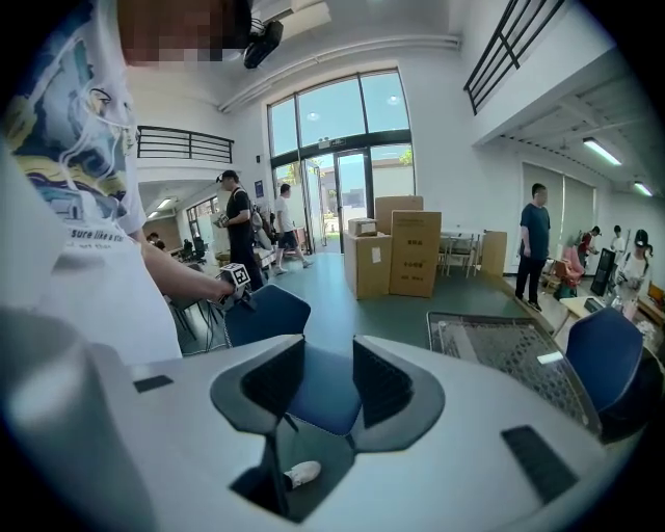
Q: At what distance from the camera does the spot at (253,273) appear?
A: Approx. 87.5in.
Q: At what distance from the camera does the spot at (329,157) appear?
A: Approx. 134.7in.
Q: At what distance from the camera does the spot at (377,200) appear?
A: Approx. 91.3in.
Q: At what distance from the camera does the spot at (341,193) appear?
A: Approx. 140.6in.
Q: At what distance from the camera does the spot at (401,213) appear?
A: Approx. 66.7in.
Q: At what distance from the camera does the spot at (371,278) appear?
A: Approx. 76.3in.
